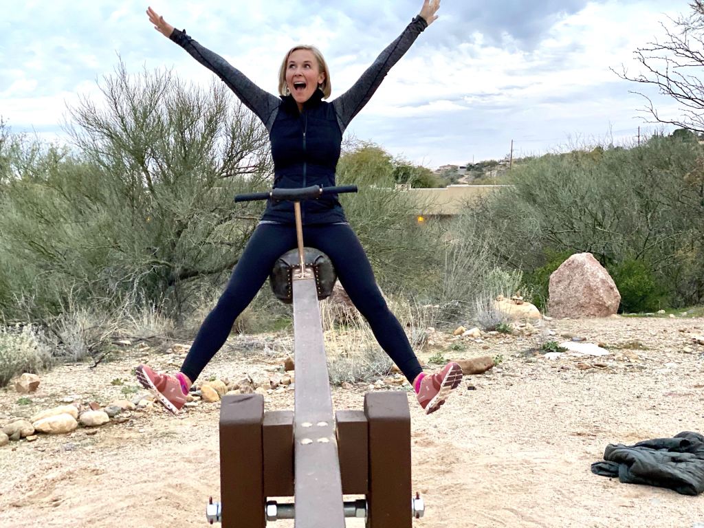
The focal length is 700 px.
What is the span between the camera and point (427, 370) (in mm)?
6352

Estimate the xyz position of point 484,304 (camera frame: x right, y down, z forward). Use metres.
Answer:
(1.63, 0.49, 8.64)

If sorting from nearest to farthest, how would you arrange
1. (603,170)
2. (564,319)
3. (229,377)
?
(229,377) → (564,319) → (603,170)

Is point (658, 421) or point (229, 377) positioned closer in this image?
point (658, 421)

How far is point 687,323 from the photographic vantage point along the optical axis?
8477 mm

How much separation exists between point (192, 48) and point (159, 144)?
6.85m

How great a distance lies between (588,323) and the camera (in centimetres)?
856

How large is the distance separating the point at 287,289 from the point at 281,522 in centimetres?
154

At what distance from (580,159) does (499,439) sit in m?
13.1

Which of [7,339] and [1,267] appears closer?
[7,339]

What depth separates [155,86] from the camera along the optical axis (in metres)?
9.52

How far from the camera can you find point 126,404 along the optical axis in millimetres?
5367

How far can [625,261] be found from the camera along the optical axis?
1191cm

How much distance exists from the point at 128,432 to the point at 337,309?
4.83 metres

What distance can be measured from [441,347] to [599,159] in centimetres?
1072

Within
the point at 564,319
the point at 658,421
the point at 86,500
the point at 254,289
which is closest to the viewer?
the point at 254,289

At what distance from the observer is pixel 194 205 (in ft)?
31.2

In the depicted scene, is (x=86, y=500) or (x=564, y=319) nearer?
(x=86, y=500)

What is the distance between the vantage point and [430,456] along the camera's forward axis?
4.34 meters

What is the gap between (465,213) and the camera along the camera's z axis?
55.9 feet

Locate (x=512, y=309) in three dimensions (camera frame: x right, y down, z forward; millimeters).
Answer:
(2022, 576, 8859)

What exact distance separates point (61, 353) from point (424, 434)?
4511mm

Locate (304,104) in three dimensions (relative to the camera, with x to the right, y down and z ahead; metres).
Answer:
(-0.18, -0.62, 2.75)
